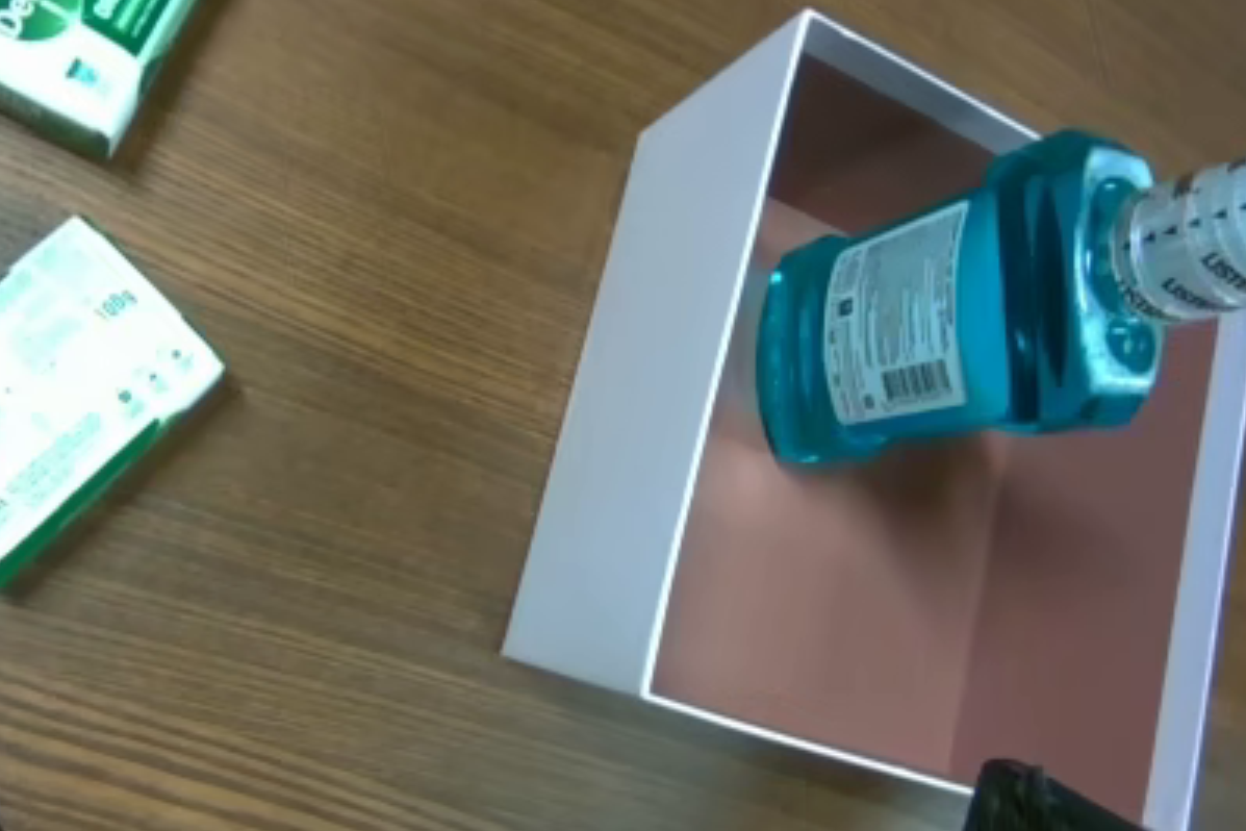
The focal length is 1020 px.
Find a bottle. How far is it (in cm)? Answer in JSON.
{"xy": [963, 323], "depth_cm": 27.2}
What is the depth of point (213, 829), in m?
0.290
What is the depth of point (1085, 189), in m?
0.243
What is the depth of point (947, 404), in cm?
28.2
